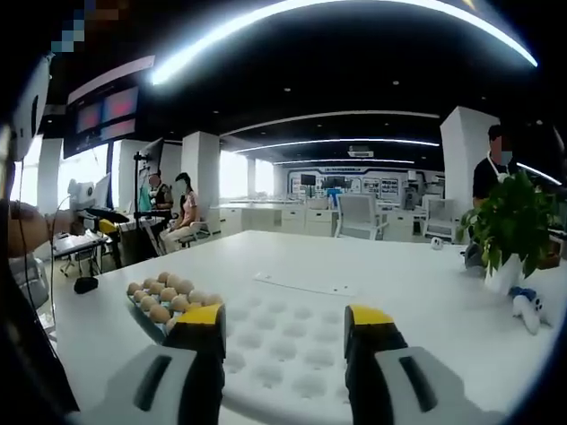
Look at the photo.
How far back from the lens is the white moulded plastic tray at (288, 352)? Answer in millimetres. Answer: ~205 millimetres.
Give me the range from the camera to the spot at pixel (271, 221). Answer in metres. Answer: ~3.982 metres.
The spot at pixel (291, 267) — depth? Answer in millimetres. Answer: ~597 millimetres.
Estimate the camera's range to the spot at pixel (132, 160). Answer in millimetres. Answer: ~3257 millimetres.
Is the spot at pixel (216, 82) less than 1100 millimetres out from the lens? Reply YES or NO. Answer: NO.
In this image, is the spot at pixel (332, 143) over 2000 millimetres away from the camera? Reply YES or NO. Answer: YES.
